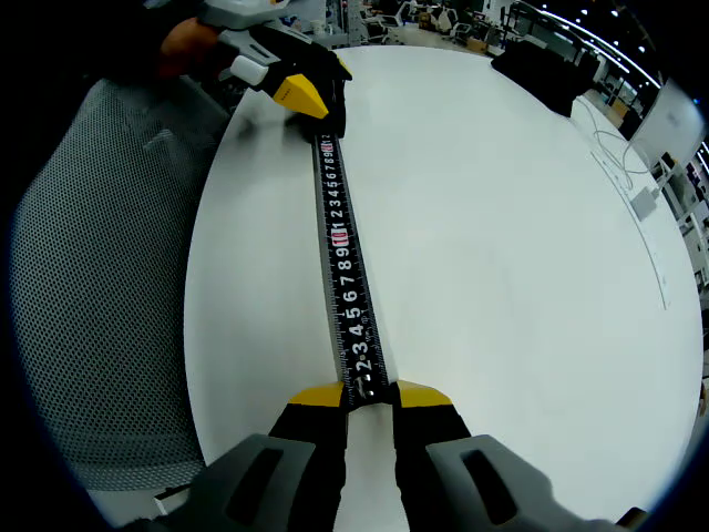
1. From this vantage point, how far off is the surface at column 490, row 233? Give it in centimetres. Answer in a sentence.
I'd estimate 16.3 cm.
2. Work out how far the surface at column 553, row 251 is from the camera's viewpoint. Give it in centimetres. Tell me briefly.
15.6 cm from the camera.
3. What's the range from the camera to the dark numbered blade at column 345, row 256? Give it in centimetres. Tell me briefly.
Looks like 14.5 cm.
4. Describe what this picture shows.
A gripper with yellow-tipped fingers holds the end of a black tape measure blade stretched across a white table, while another yellow-tipped gripper is at the far end, with a grey mesh chair on the left and an office in the background.
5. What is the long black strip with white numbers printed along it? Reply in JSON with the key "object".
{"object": "tape measure blade"}
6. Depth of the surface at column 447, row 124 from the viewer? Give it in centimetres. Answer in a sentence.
I'd say 21.6 cm.
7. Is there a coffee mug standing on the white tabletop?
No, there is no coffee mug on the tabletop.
